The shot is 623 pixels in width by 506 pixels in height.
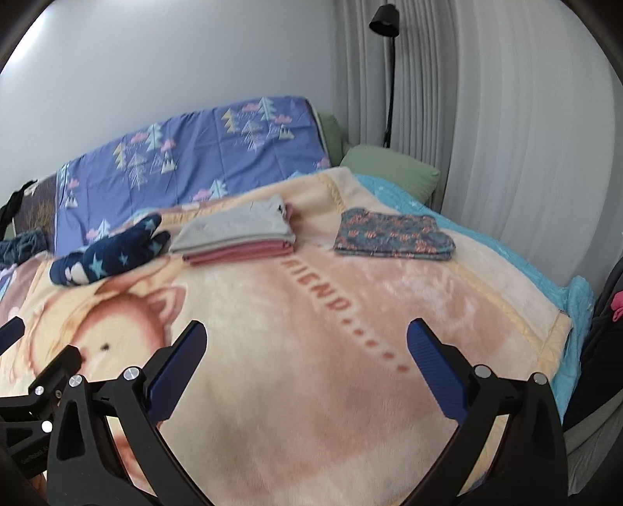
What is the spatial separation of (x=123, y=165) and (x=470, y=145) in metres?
1.54

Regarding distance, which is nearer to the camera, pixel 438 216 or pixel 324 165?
pixel 438 216

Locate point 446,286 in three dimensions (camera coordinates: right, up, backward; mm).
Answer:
(201, -50, -309)

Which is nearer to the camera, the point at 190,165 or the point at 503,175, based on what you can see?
the point at 503,175

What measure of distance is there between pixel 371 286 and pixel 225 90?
1.31 meters

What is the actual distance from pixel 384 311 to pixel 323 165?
0.99 meters

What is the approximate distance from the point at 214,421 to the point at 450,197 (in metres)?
1.09

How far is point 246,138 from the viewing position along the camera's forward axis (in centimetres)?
104.3

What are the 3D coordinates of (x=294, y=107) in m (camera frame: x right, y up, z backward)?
(-0.092, 0.786, -1.113)

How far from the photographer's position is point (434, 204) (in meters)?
0.96

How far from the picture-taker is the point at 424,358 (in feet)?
0.29

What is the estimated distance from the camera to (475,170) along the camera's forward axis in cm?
73.4

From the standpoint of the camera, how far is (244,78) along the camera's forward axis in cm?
104.9

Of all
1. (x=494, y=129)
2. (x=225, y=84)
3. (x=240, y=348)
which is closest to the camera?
(x=240, y=348)

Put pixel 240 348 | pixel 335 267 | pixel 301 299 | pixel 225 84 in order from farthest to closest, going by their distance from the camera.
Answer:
pixel 225 84
pixel 335 267
pixel 301 299
pixel 240 348

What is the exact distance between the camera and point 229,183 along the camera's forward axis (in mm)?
1017

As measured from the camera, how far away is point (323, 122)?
1206 millimetres

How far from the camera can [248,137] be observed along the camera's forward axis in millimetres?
1044

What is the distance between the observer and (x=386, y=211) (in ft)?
2.16

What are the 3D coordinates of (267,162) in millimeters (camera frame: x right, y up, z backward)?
(-209, 434, -1068)

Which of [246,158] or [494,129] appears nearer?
[494,129]

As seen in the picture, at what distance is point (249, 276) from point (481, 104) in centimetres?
98.0

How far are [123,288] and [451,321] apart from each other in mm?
547
